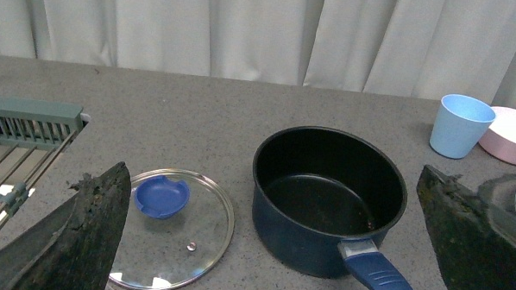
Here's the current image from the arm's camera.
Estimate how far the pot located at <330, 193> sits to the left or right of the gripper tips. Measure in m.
Roughly 0.113 m right for the pot located at <330, 193>.

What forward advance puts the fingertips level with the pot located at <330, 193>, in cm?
Approximately 26.6 cm.

